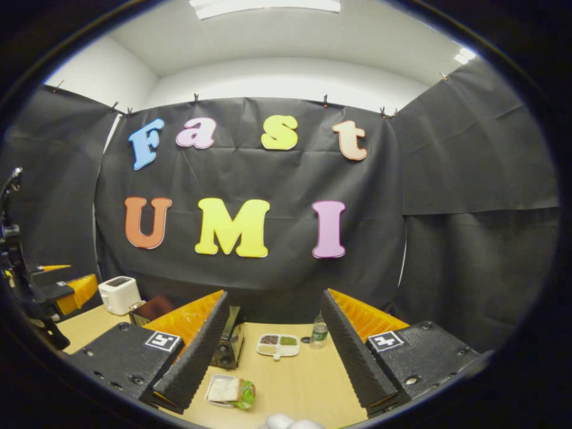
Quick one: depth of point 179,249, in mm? Estimated at 785 mm.
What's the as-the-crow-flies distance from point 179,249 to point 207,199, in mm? About 304 mm, straight-line.
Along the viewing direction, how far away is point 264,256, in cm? 81.4 cm, roughly.
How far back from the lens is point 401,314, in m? 0.704 m, roughly.
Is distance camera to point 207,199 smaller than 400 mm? No
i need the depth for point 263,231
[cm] About 82.9 cm from the camera.
